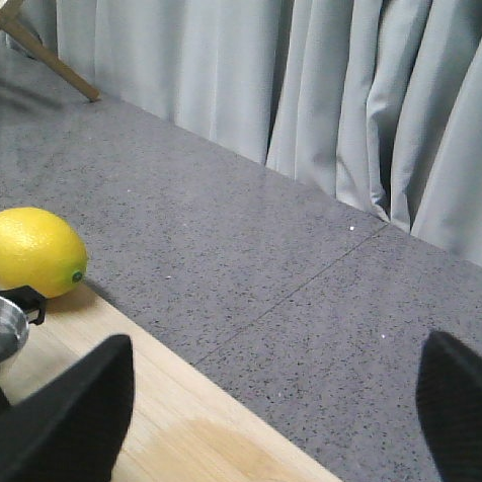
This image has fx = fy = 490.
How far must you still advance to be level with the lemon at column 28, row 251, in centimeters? About 22.2cm
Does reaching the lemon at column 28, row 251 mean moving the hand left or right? Left
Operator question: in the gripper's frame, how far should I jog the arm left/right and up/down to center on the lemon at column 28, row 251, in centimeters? Left: 17.4cm, then down: 6.2cm
